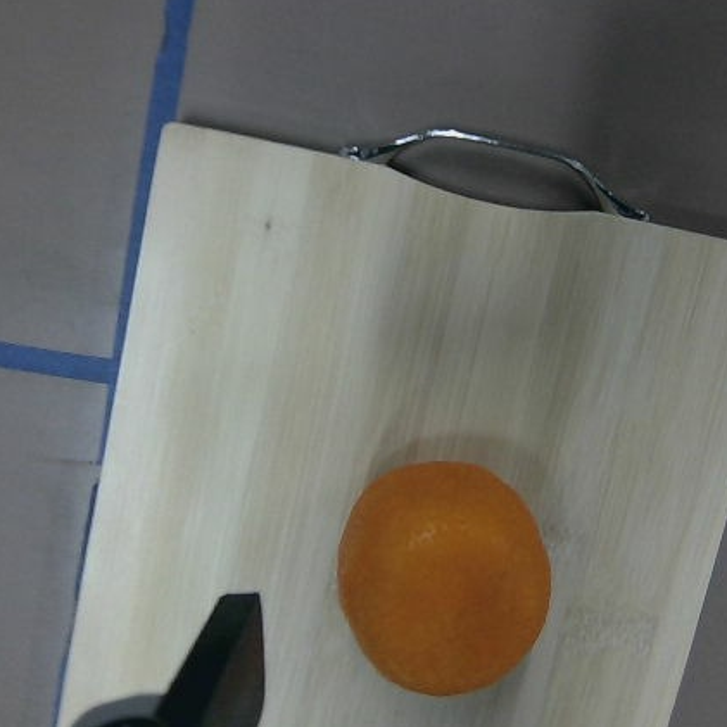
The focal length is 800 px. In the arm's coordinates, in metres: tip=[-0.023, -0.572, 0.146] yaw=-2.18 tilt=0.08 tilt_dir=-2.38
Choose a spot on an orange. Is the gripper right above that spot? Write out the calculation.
Orange: at (442, 560)
Going straight down, the gripper lands at: (444, 427)
Gap right in the picture: about -0.006 m
Gap up in the picture: about -0.025 m
Picture right, in the arm's axes = (cos(yaw), sin(yaw)) = (cos(-2.18), sin(-2.18)) = (-0.572, -0.820)
Picture up, in the arm's axes = (-sin(yaw), cos(yaw)) = (0.820, -0.572)
Move = gap right * picture right + gap up * picture up = -0.006 * (-0.572, -0.820) + (-0.025) * (0.820, -0.572) = (-0.017, 0.019) m
New position = tip + move = (-0.023, -0.572) + (-0.017, 0.019) = (-0.040, -0.553) m
Length of the move = sqrt((-0.017)^2 + 0.019^2) = 0.025 m
Lined up (within 0.02 m)? 0.025 >= 0.02, so no
